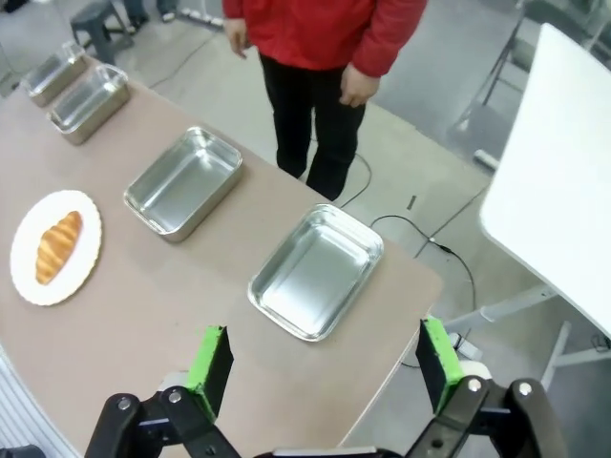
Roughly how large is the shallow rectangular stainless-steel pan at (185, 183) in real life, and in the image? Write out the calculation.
True span ≈ 18.9 cm
Edge pixels: (146, 223), (226, 143)
Apparent span = √((226 - 146)² + (223 - 143)²) = 113 px
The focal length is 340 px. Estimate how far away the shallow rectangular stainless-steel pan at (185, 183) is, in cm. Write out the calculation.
Distance from the camera = focal length · true span / apparent span = 340 · 18.9 / 113 = 56.9 cm
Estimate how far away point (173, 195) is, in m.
0.566
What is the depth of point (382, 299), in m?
0.513
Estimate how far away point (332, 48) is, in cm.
66.8
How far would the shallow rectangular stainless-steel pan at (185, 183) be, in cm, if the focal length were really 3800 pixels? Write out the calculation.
Distance from the camera = focal length · true span / apparent span = 3800 · 18.9 / 113 = 635.6 cm
